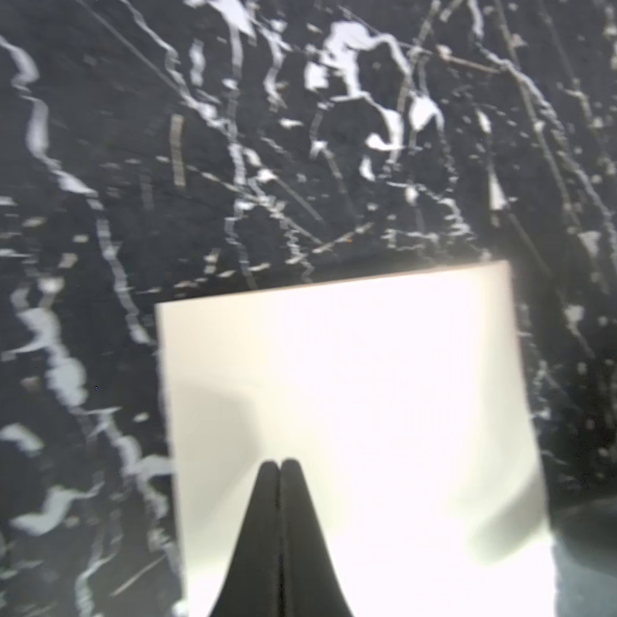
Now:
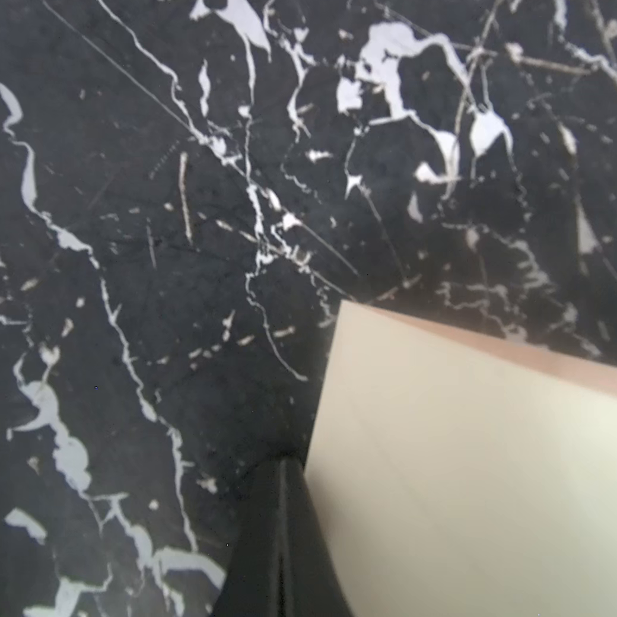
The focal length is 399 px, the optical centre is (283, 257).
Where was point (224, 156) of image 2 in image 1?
[212, 120]
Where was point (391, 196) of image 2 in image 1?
[348, 159]
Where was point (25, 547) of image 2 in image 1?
[16, 460]
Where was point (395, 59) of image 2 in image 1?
[353, 50]
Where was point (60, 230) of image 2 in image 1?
[65, 175]
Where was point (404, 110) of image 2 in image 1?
[359, 91]
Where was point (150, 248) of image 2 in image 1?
[144, 194]
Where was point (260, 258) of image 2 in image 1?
[239, 205]
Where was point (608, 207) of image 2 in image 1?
[513, 174]
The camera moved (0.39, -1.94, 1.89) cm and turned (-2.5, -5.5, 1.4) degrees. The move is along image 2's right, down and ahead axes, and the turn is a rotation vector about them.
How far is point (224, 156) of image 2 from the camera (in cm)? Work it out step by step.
Same point in image 1: (212, 120)
Lens distortion: small, but non-square pixels can throw off triangulation
Depth by eye ≈ 9.8 cm
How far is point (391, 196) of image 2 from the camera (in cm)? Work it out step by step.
Same point in image 1: (348, 159)
Lens distortion: small
With the camera's turn undone = (348, 159) rotated by (2.5, 5.5, -1.4) degrees = (386, 136)
Parallax in y = 136 - 196 = -60 px
Pixels from centre = 136 - 257 = -121 px
Depth = (focal length · move down - pixels from centre · move ahead) / parallax = (399 · (-1.94) - (-121) · 1.89) / (-60) = (-774.06 - (-228.69)) / (-60) = -545.37 / (-60) = 9.1 cm
